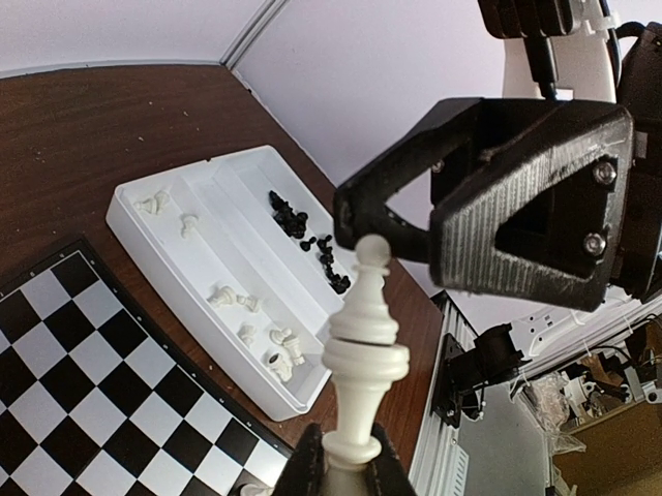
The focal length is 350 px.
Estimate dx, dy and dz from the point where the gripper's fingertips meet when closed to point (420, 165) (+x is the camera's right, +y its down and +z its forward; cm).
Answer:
(2.2, -7.9, 0.2)

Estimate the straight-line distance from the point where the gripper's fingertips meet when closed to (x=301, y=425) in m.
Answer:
0.26

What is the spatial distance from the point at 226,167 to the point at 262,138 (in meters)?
0.19

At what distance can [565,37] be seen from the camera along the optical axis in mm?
96

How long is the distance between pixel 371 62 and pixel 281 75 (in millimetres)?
197

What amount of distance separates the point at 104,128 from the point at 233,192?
186 millimetres

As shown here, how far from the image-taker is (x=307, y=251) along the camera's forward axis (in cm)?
48.1

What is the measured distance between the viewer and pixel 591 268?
0.278ft

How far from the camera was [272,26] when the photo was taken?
0.63 meters

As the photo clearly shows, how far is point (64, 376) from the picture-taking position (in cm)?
18.1

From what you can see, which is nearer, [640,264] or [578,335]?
[640,264]

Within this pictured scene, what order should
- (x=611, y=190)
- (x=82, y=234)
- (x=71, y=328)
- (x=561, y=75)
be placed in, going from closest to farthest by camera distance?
(x=611, y=190), (x=561, y=75), (x=71, y=328), (x=82, y=234)

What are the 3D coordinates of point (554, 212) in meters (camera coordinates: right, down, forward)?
(0.064, -0.014, 0.091)

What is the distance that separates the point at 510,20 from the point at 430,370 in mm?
540

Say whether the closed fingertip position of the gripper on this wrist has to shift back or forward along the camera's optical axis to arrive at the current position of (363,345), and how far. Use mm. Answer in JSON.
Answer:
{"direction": "back", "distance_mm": 24}

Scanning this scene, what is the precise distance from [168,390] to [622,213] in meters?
0.29

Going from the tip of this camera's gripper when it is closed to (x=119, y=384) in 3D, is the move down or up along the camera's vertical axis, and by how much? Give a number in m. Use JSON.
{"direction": "down", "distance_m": 0.040}

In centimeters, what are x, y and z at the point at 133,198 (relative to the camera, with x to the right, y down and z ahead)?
(-20.6, -5.9, 30.2)

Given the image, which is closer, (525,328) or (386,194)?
(386,194)

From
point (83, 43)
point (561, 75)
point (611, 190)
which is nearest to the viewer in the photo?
point (611, 190)

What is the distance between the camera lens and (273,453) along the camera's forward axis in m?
0.27

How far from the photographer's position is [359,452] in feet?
0.23

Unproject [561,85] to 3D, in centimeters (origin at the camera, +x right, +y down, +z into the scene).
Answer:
(8.7, -6.8, 10.7)

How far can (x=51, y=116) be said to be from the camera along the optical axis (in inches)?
10.96

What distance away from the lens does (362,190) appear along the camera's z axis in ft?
0.27

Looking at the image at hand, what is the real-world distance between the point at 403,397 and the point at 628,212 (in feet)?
1.40

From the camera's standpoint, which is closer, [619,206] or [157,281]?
[619,206]
